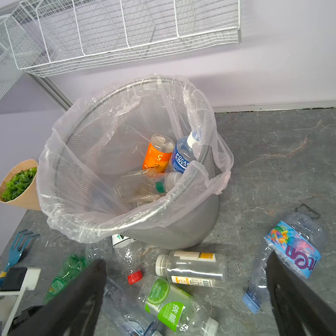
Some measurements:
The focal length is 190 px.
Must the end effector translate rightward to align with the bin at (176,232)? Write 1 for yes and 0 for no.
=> 0
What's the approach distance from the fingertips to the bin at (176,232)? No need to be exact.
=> Approximately 7 inches.
